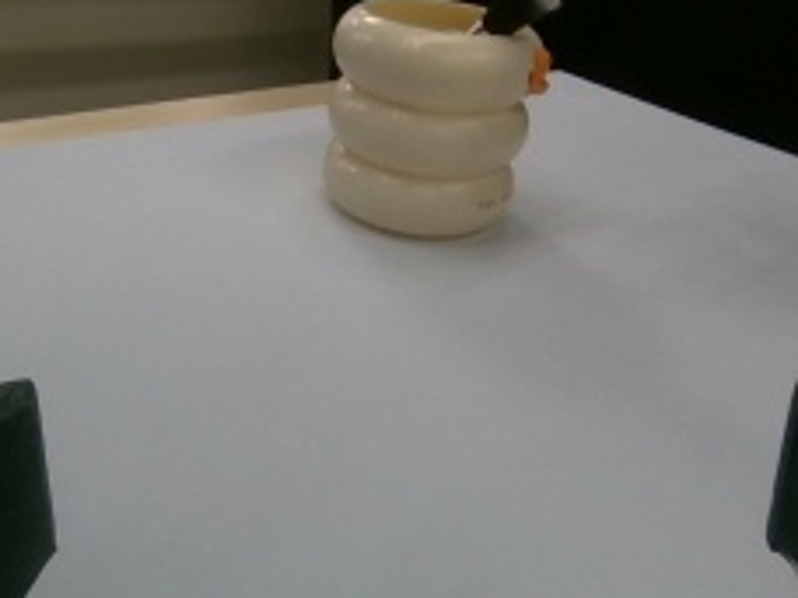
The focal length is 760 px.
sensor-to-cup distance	351 mm
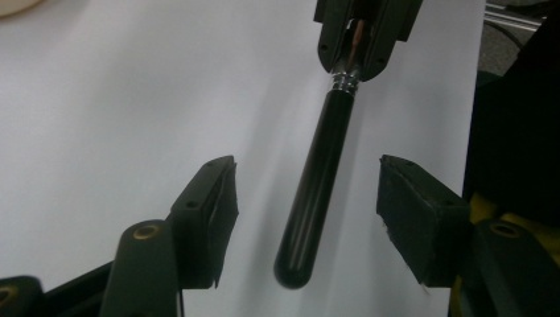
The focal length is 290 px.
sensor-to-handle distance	91 mm
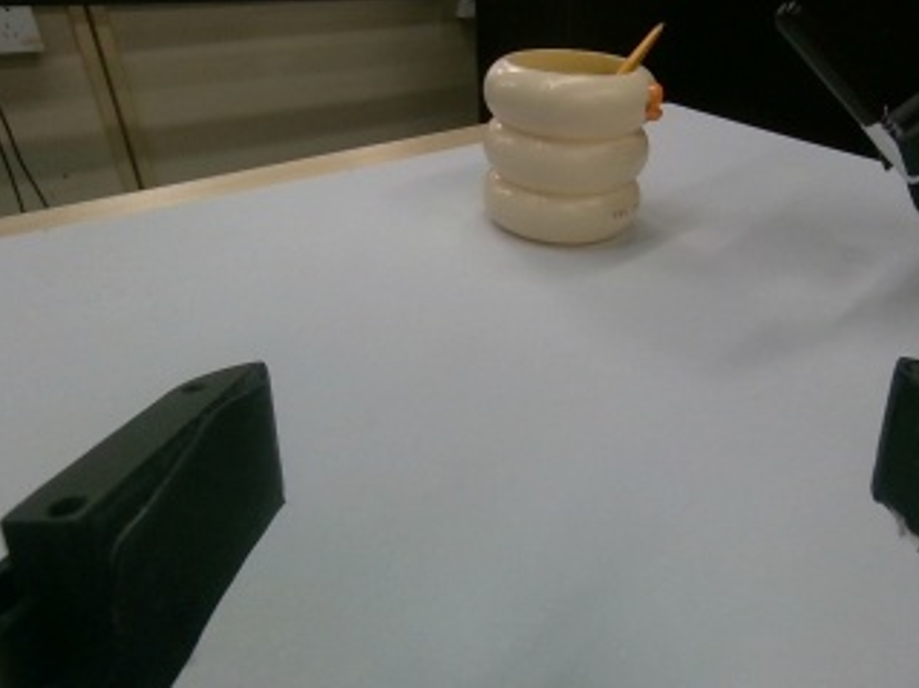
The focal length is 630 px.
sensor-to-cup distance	348 mm
